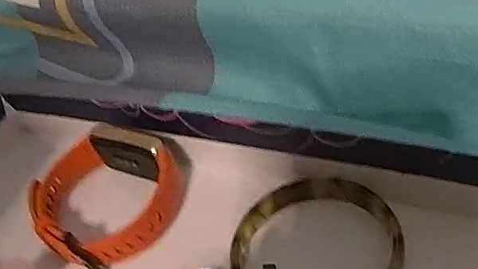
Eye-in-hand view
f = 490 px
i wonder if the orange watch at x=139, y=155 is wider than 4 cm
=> yes
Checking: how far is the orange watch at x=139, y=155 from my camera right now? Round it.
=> roughly 20 cm
